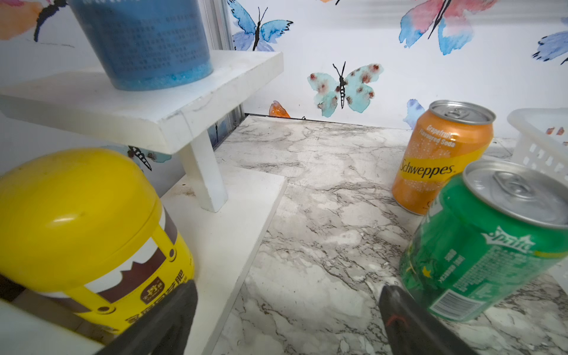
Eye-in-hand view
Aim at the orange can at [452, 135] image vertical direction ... Up.
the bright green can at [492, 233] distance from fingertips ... 5 inches.
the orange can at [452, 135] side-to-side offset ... 6 inches to the right.
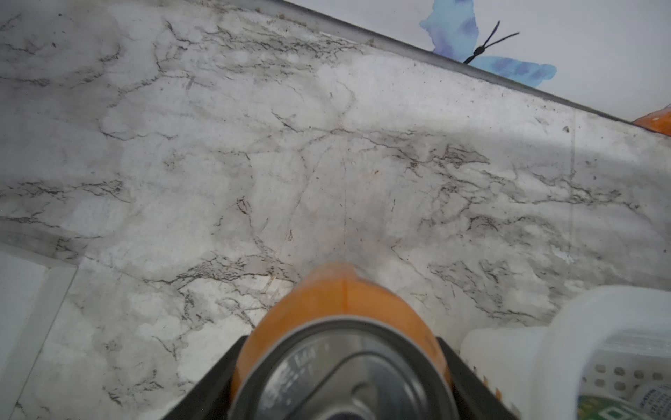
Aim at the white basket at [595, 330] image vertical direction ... Up.
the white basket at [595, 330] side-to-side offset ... 3 inches to the right.
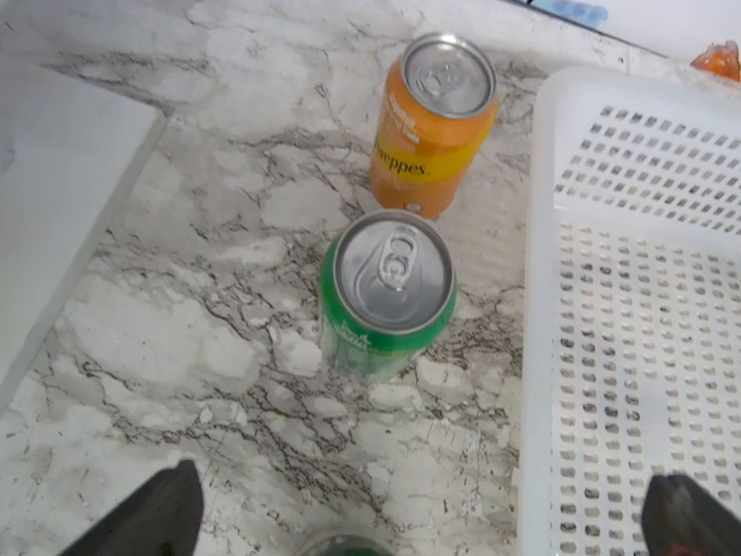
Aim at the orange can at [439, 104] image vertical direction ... Up.
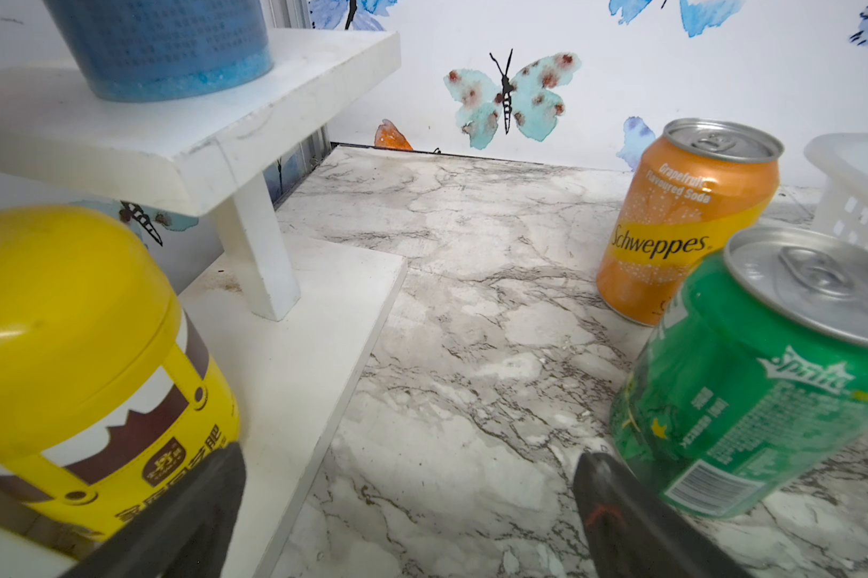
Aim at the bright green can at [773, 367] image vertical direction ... Up.
